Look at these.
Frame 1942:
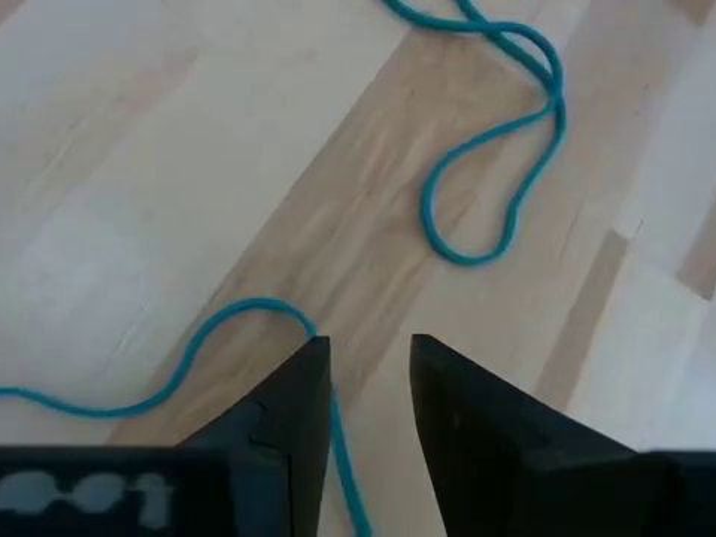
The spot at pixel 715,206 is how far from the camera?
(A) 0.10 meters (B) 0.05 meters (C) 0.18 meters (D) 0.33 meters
(C) 0.18 meters
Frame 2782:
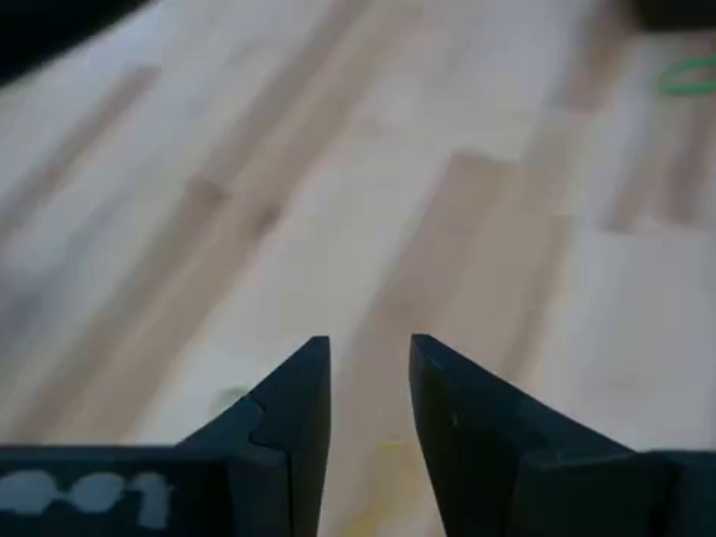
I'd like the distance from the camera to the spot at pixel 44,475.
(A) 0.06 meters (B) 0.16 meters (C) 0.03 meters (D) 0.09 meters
(C) 0.03 meters
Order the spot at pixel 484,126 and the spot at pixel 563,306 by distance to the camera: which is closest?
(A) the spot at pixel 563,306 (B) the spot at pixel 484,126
(A) the spot at pixel 563,306
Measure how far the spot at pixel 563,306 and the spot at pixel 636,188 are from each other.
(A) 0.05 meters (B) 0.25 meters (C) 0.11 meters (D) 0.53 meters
(C) 0.11 meters
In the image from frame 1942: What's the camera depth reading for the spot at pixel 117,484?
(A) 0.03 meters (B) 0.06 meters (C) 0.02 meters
(A) 0.03 meters
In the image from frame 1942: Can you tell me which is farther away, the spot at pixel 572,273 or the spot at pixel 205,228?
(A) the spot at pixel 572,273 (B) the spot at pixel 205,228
(A) the spot at pixel 572,273
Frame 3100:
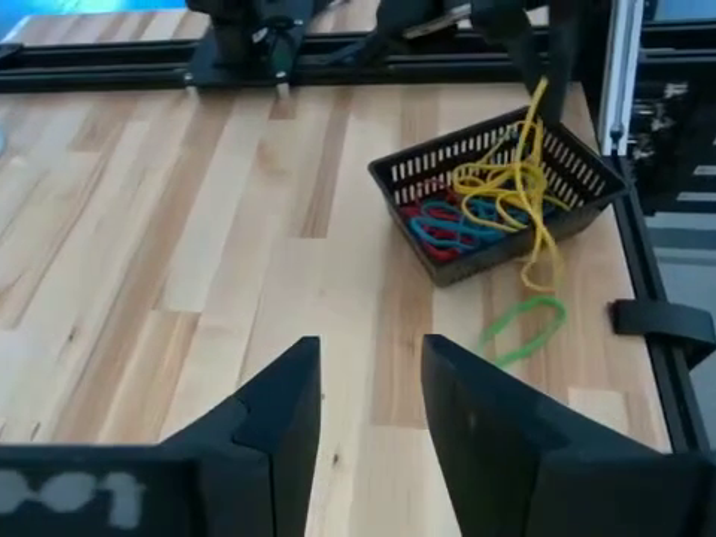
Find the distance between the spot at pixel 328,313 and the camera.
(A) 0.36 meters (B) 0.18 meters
(A) 0.36 meters
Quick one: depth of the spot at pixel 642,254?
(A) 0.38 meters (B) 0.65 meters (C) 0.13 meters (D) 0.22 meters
(A) 0.38 meters
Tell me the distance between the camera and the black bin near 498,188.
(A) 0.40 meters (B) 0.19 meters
(A) 0.40 meters
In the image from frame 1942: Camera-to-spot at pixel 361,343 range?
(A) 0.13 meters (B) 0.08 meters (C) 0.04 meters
(A) 0.13 meters
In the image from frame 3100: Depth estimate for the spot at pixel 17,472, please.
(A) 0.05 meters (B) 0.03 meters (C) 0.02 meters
(B) 0.03 meters
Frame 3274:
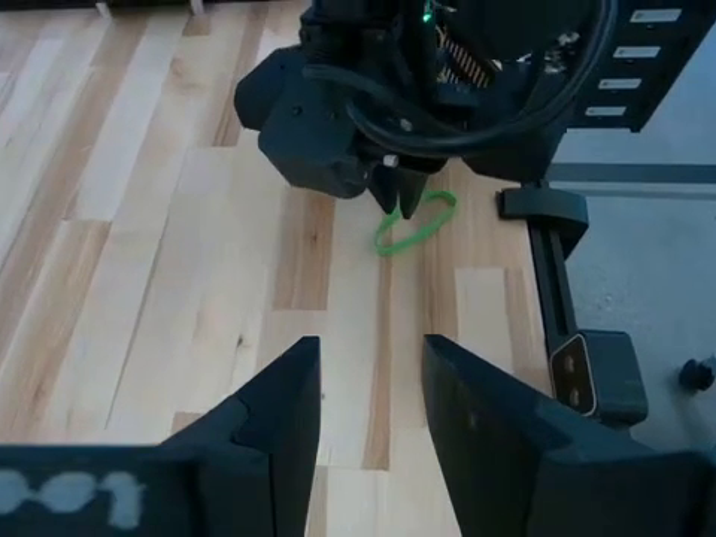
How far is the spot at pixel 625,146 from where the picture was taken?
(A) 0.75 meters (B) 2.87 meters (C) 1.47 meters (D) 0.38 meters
(C) 1.47 meters
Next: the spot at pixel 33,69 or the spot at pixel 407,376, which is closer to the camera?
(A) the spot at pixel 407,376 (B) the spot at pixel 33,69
(A) the spot at pixel 407,376
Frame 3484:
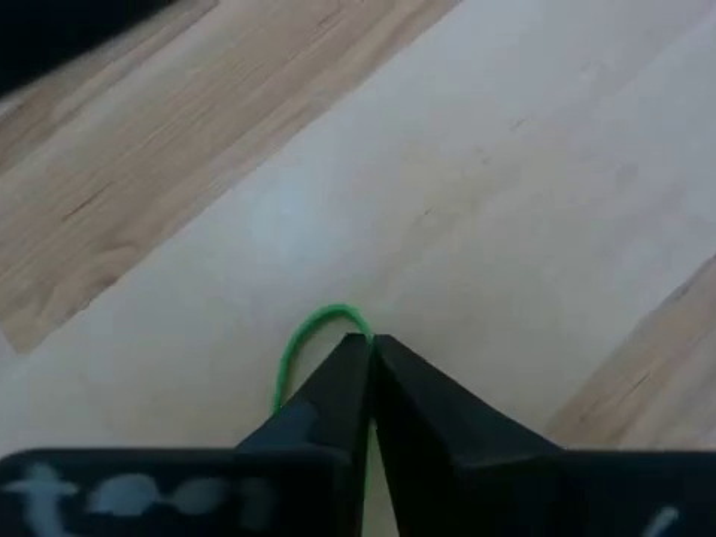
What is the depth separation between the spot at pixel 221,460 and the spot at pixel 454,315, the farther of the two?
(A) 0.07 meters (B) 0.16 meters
(A) 0.07 meters
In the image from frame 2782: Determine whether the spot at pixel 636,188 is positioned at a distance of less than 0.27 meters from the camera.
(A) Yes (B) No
(B) No
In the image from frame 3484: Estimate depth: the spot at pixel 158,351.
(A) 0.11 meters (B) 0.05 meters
(A) 0.11 meters
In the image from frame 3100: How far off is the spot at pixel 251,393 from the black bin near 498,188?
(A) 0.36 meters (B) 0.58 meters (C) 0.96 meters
(A) 0.36 meters
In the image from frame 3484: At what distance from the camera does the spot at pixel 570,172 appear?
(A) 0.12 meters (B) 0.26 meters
(A) 0.12 meters
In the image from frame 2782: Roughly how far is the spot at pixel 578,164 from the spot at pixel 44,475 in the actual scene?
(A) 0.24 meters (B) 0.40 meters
(B) 0.40 meters
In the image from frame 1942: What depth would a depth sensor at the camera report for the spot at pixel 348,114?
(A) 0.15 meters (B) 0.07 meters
(A) 0.15 meters
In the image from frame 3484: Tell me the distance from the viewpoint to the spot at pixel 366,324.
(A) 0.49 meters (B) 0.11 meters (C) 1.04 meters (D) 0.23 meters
(B) 0.11 meters
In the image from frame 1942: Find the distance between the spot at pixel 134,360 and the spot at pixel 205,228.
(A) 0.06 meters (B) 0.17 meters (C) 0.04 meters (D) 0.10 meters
(C) 0.04 meters
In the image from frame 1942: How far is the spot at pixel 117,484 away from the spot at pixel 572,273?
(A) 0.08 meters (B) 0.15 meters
(B) 0.15 meters
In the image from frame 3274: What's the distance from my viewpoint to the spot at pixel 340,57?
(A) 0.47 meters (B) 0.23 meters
(B) 0.23 meters
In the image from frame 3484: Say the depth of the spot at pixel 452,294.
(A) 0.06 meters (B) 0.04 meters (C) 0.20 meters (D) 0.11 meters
(D) 0.11 meters
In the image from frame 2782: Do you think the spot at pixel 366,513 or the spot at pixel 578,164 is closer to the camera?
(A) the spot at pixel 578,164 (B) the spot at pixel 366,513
(B) the spot at pixel 366,513
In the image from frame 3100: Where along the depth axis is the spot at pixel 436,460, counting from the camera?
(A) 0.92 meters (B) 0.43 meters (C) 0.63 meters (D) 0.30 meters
(D) 0.30 meters
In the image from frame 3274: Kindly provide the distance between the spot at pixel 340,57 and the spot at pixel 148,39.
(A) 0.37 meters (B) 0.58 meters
(A) 0.37 meters
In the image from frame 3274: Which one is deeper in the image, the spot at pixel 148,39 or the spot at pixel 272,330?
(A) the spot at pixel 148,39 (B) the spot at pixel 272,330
(A) the spot at pixel 148,39
